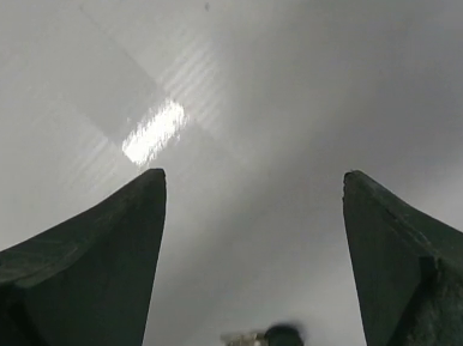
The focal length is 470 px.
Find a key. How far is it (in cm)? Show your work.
Position in the image: (282, 341)
Endpoints: (224, 343), (302, 343)
Apparent size = 302 − 224 = 78 px
True size ≈ 5.5 cm
Depth = focal length × true size ÷ apparent size = 470 × 5.5 ÷ 78 = 33.1 cm
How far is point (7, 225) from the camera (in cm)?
31.4
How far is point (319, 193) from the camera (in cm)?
30.5
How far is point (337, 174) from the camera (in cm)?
30.2
